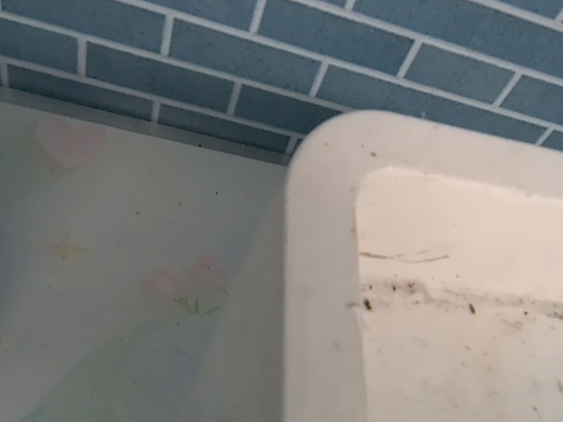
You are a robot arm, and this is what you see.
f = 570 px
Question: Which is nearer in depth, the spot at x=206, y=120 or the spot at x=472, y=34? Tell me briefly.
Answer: Should be the spot at x=472, y=34.

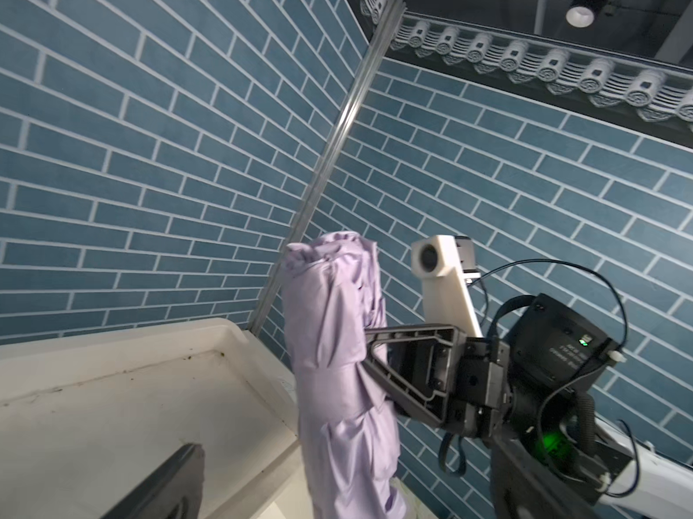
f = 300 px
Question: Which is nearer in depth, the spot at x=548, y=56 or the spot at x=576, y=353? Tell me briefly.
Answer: Should be the spot at x=576, y=353.

